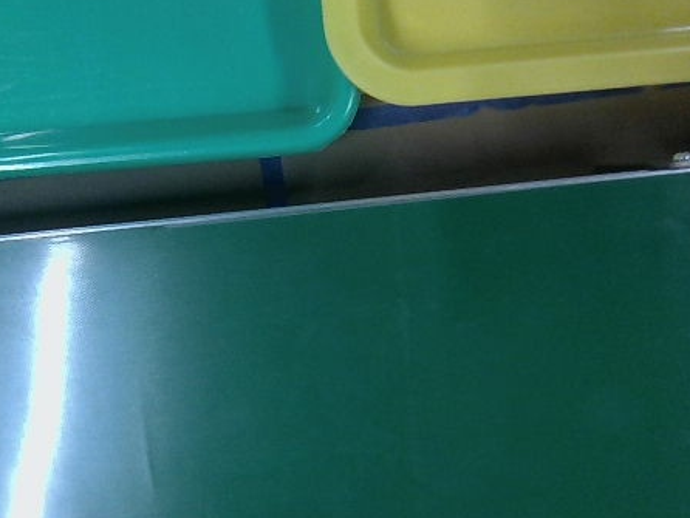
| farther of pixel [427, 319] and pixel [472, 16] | pixel [472, 16] |
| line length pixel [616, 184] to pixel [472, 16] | 0.106 metres |
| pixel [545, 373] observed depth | 0.281 metres |
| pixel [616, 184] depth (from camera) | 0.273 metres |
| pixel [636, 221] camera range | 0.275 metres |
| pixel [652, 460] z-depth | 0.285 metres |
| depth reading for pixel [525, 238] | 0.275 metres |
